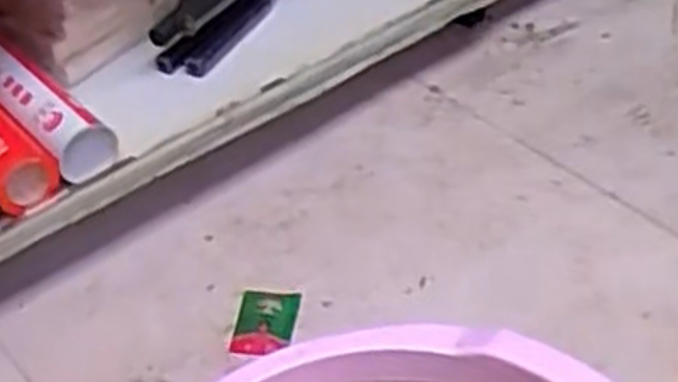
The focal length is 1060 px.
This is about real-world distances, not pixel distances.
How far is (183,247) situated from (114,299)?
0.094 metres

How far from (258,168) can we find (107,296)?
232 millimetres

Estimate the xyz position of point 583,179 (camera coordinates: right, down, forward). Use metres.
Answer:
(0.262, -0.013, 1.153)

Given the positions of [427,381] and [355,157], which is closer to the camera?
[427,381]

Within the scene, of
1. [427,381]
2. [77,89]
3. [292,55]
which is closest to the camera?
[427,381]

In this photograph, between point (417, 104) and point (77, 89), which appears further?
point (417, 104)

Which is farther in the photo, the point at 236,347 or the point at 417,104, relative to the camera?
the point at 417,104

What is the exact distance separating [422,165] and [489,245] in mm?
140

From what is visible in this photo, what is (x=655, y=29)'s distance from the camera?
137.8 cm

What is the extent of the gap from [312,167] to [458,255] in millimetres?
197

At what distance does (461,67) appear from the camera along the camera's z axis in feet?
4.304

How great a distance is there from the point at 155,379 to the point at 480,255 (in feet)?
1.124

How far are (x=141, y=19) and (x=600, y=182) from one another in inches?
20.40

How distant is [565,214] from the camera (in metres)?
1.098

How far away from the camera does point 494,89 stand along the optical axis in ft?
4.209

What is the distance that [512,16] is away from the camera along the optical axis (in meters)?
1.381

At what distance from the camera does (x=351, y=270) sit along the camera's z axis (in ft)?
3.504

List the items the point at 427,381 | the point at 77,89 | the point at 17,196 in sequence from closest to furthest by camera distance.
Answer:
the point at 427,381 → the point at 17,196 → the point at 77,89

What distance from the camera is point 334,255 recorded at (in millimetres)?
1082

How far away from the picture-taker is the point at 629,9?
1.407 meters

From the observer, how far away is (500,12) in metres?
1.396

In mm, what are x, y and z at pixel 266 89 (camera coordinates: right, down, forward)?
(-75, -106, 1092)

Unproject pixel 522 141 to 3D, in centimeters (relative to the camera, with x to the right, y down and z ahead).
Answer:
(20.7, -5.6, 120.5)
